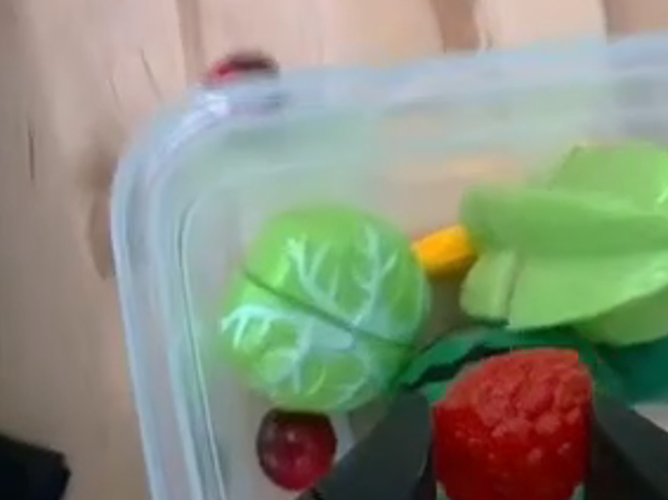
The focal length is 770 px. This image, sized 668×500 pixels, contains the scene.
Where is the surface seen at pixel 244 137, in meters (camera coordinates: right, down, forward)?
(-0.015, -0.020, 0.144)

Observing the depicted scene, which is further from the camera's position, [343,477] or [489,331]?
[489,331]

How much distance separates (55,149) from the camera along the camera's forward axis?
0.223 metres

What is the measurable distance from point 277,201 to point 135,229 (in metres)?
0.095

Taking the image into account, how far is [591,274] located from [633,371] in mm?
41

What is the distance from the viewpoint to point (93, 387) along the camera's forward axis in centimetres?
21.3

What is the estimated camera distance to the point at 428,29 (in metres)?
0.240

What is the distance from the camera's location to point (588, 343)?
0.560 ft

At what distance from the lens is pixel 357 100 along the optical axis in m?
0.142

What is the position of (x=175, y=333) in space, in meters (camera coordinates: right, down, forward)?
(-0.027, 0.015, 0.137)

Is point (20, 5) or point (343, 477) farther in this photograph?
point (20, 5)

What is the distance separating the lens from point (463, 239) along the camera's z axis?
0.667ft

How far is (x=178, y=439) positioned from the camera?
131 mm

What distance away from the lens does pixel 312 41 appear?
23.7cm

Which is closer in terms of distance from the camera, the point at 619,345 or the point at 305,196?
the point at 619,345

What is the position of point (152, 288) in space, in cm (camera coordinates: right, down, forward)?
(-3.0, 0.7, 13.5)

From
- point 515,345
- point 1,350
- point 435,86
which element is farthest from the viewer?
point 1,350

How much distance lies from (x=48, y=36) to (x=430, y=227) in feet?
0.389

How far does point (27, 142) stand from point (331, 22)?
0.302ft

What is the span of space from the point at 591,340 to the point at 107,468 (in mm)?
131

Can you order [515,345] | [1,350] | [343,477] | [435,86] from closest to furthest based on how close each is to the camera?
1. [343,477]
2. [435,86]
3. [515,345]
4. [1,350]

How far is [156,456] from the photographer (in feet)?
0.429

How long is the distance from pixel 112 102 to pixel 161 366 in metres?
0.115
